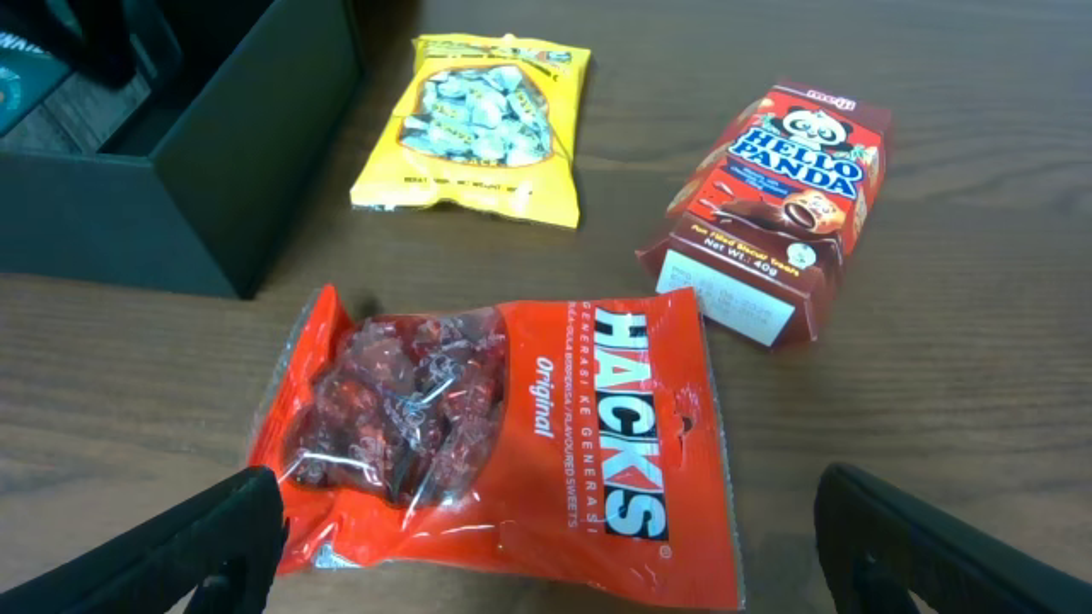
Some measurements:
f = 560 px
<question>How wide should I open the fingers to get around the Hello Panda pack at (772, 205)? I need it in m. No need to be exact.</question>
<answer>0.07</answer>
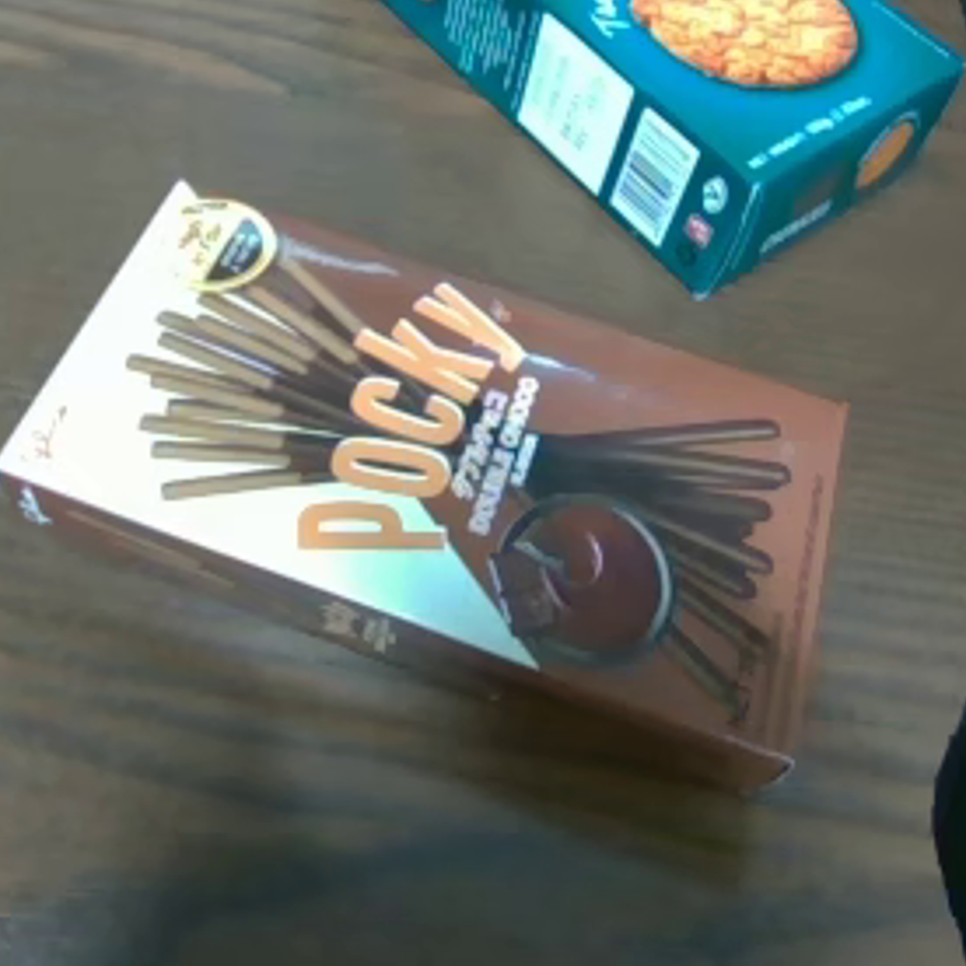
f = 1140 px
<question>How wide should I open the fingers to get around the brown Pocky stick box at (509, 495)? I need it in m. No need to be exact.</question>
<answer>0.07</answer>
